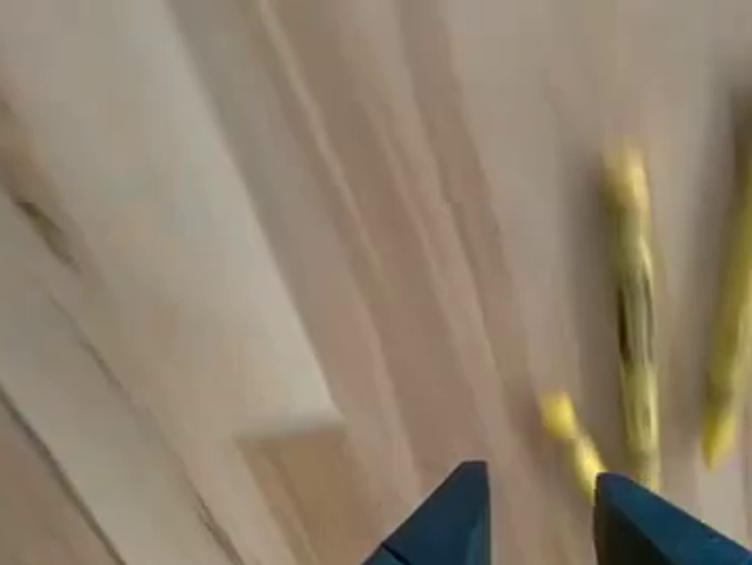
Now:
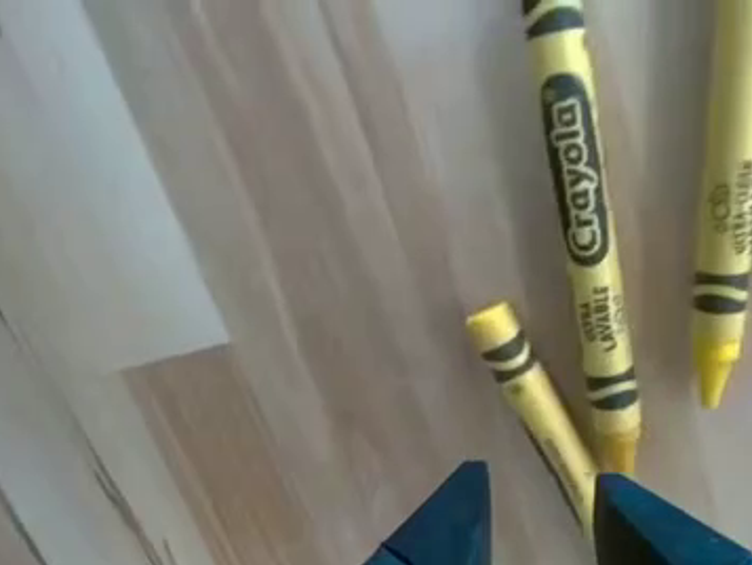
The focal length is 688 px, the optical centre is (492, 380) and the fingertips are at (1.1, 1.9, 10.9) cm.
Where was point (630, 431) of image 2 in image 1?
[653, 485]
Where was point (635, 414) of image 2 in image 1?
[657, 477]
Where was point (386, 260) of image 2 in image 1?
[479, 367]
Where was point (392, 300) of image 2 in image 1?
[480, 394]
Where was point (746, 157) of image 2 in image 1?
[751, 306]
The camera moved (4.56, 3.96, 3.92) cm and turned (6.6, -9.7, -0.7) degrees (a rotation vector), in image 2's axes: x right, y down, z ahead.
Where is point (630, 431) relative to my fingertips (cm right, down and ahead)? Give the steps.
In image 1: (653, 485)
Lens distortion: small
Without the rotation = (653, 485) rotated by (-6.6, 9.7, 0.7) degrees = (786, 580)
Shift in x = 786 - 630 = 156 px
Pixels from centre = 786 - 492 = 294 px
Depth = (focal length * move right - pixels from centre * move ahead) / shift = (688 * 4.56 - 294 * 3.92) / 156 = (3137.28 - 1152.48) / 156 = 1984.8 / 156 = 12.7 cm
Right of the camera = (x - centre x) * depth / focal length = (630 - 492) * 12.7 / 688 = 2.5 cm
Down from the camera = (y - centre y) * depth / focal length = (431 - 380) * 12.7 / 688 = 0.9 cm
From the fingertips = (right, down, depth) - fingertips = (2.5, 0.9, 12.7) - (1.1, 1.9, 10.9) = (1.4, -1.0, 1.8) cm
Would the fingertips close on that exact spot? no
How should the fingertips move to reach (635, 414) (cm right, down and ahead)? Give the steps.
In image 1: (657, 477)
Lens distortion: small
Without the rotation = (657, 477) rotated by (-6.6, 9.7, 0.7) degrees = (791, 571)
Shift in y = 571 - 414 = 157 px
Pixels from centre = 571 - 380 = 191 px
Depth = (focal length * move down - pixels from centre * move ahead) / shift = (688 * 3.96 - 191 * 3.92) / 157 = (2724.48 - 748.72) / 157 = 1975.76 / 157 = 12.6 cm
Right of the camera = (x - centre x) * depth / focal length = (635 - 492) * 12.6 / 688 = 2.6 cm
Down from the camera = (y - centre y) * depth / focal length = (414 - 380) * 12.6 / 688 = 0.6 cm
From the fingertips = (right, down, depth) - fingertips = (2.6, 0.6, 12.6) - (1.1, 1.9, 10.9) = (1.5, -1.3, 1.7) cm
Would the fingertips close on that exact spot? no
